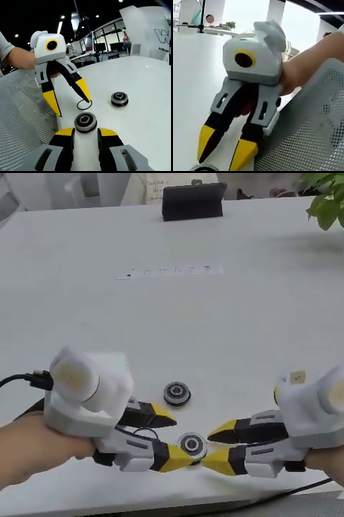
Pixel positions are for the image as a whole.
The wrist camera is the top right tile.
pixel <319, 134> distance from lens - 6.6 in.
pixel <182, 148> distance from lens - 6.2 in.
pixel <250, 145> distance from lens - 5.8 in.
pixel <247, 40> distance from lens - 6.3 in.
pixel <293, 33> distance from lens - 204.0 in.
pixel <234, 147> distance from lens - 7.7 in.
